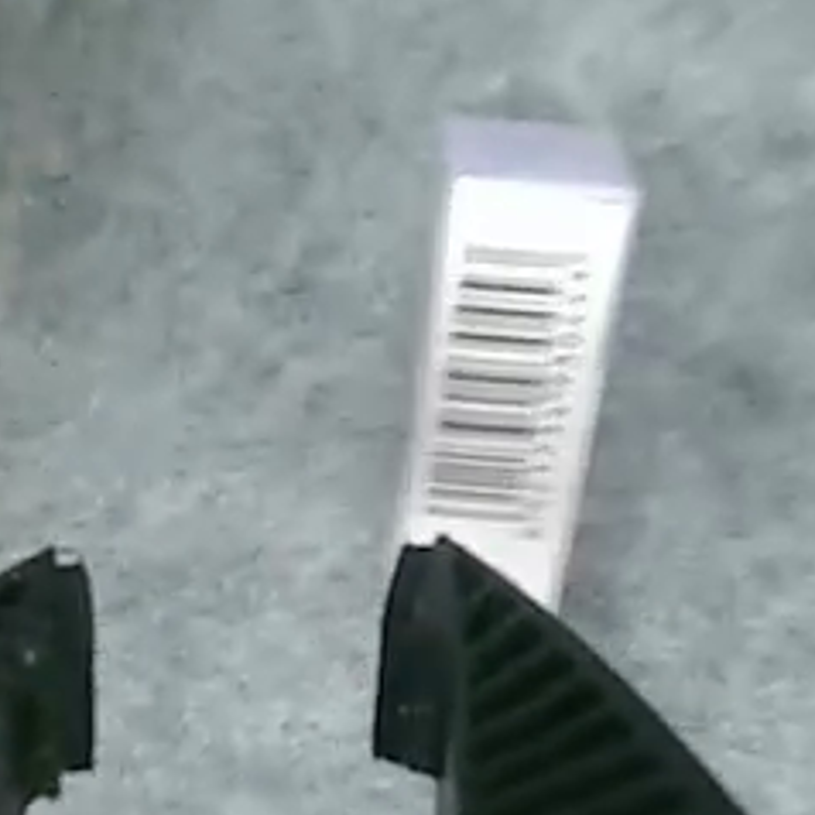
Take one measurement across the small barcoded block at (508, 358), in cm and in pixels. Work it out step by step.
Real size ≈ 1.6 cm
Endpoints: (423, 348), (599, 370)
Apparent size = √((599 - 423)² + (370 - 348)²) = 177 px
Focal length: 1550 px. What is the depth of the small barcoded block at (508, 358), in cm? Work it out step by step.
Distance = focal length × real size / apparent size = 1550 × 1.6 / 177 = 14.0 cm
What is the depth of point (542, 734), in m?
0.11
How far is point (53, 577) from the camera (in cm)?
13.0
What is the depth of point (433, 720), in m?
0.12
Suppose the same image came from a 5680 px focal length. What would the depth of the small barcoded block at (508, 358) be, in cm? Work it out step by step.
Distance = focal length × real size / apparent size = 5680 × 1.6 / 177 = 51.3 cm
